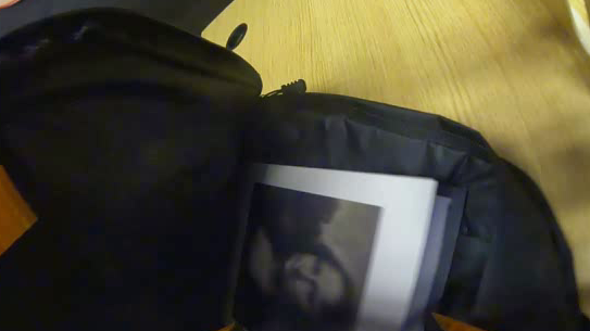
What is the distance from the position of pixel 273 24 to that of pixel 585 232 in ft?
1.506

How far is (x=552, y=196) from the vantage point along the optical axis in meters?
0.166

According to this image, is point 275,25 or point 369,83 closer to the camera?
point 369,83

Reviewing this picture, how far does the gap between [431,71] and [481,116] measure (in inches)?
2.52

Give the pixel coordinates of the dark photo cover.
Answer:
[330,271]

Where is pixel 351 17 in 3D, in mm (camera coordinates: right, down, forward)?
(58, -180, 340)

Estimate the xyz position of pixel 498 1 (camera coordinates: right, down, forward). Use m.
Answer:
(0.158, -0.152, 0.214)

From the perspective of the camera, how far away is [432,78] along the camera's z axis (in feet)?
0.823

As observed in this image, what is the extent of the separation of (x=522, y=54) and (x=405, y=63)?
0.334 feet

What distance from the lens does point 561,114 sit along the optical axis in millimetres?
170

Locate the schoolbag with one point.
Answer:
(499, 217)

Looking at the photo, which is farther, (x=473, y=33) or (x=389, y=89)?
(x=389, y=89)

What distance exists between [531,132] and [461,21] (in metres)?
0.124

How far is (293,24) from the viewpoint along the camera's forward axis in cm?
42.0

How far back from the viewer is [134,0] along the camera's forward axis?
52.9 centimetres

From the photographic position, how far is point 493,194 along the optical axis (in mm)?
168

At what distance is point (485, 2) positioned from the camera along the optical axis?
0.223 metres

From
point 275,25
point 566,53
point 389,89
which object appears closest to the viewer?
point 566,53

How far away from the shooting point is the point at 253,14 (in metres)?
0.517
